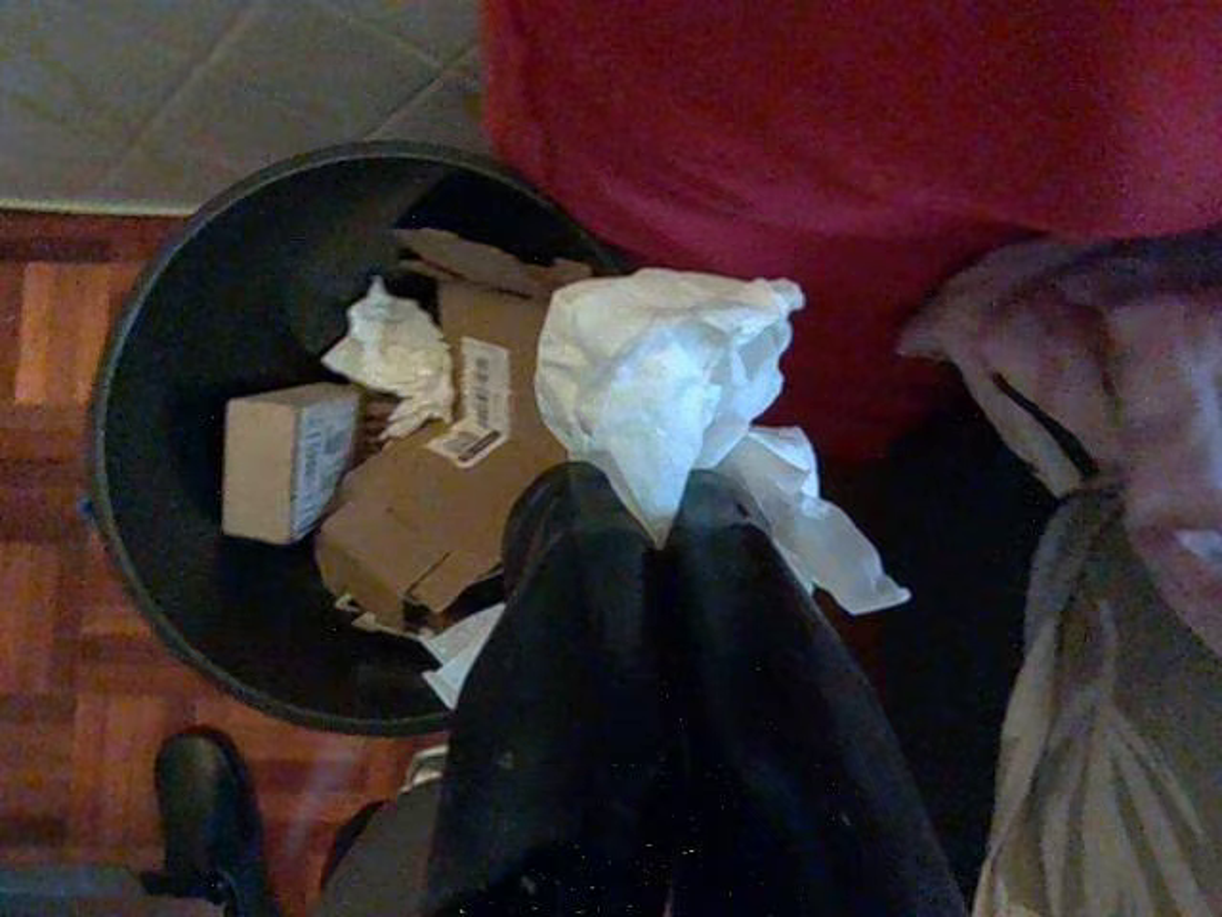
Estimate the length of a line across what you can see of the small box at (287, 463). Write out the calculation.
Real span ≈ 8.3 cm
Edges: (224, 461), (350, 465)
Span in pixels = sqrt((350 - 224)^2 + (465 - 461)^2) = 126 px
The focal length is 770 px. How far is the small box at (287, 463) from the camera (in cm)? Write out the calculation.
Distance from the camera = focal length * real span / span in pixels = 770 * 8.3 / 126 = 50.7 cm
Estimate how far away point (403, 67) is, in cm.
45.5
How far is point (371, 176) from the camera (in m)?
0.41
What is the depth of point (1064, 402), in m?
0.32
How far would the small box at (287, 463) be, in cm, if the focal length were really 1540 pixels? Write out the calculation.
Distance from the camera = focal length * real span / span in pixels = 1540 * 8.3 / 126 = 101.4 cm
